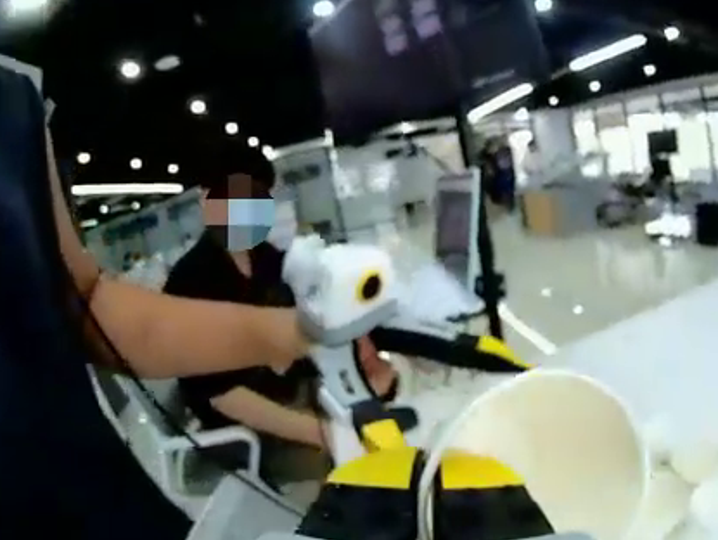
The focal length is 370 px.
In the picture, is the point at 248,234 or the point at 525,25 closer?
the point at 525,25

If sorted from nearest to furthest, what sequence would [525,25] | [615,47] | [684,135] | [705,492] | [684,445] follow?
1. [705,492]
2. [684,445]
3. [525,25]
4. [615,47]
5. [684,135]

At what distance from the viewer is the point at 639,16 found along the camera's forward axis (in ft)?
7.451

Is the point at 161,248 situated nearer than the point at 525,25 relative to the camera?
No

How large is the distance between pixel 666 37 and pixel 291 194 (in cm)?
581.6

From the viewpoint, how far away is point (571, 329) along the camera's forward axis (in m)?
2.249

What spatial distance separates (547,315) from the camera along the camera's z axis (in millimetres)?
2585

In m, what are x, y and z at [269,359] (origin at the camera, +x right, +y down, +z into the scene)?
(-0.087, 0.083, 0.336)

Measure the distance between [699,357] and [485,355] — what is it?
0.562 metres

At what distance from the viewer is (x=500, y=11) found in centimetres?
41.8

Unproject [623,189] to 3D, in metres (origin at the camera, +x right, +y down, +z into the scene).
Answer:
(3.612, -1.187, 4.044)

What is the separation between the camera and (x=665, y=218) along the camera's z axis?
3606 mm

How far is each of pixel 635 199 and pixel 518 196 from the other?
1785 millimetres

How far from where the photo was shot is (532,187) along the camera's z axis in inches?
190.40

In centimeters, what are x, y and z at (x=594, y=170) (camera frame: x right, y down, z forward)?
(325.6, -147.0, 427.7)

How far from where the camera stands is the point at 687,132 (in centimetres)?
326.3

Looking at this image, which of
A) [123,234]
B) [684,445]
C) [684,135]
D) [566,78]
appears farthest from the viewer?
[123,234]

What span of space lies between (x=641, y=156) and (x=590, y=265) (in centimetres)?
217.1

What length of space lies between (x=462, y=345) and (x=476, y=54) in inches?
17.97

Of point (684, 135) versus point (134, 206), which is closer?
point (684, 135)

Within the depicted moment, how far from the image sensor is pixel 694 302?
645mm

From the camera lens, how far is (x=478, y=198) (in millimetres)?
580

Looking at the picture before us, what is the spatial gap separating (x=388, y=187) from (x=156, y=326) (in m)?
5.758
